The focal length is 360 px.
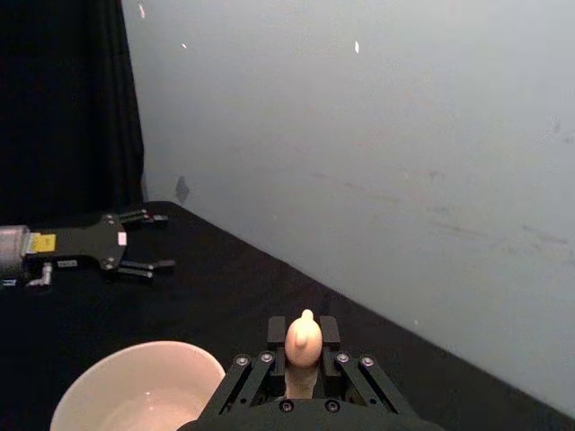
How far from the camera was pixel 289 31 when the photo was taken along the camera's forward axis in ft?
1.732

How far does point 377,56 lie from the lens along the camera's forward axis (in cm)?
43.7

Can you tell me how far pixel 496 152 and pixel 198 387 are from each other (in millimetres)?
382

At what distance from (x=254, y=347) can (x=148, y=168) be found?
0.716 meters

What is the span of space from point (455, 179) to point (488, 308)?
155mm

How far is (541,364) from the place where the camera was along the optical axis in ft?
1.245

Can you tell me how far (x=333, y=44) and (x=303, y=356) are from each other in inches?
17.62

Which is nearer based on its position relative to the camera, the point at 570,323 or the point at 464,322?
the point at 570,323

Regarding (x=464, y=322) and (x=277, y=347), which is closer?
(x=277, y=347)

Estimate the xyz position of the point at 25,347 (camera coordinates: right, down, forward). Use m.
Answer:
(-0.311, 0.158, 0.420)

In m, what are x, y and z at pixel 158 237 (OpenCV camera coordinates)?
(-0.261, 0.045, 0.725)

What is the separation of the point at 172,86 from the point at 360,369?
805 millimetres

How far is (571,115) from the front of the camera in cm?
31.7

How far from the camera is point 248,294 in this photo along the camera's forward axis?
0.543 metres

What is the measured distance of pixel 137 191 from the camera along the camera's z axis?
1.026m

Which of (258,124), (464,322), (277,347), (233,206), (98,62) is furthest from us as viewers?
(98,62)

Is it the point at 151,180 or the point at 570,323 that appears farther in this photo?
the point at 151,180

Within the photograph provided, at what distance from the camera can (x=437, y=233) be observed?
43.3cm

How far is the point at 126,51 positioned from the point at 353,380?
1.011 metres

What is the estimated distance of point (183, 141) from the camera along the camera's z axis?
817 mm

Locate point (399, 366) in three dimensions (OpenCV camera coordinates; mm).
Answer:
(133, 178, 413)

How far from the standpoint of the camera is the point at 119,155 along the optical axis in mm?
954

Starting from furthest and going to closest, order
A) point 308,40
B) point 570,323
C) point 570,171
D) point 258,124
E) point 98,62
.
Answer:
point 98,62 → point 258,124 → point 308,40 → point 570,323 → point 570,171
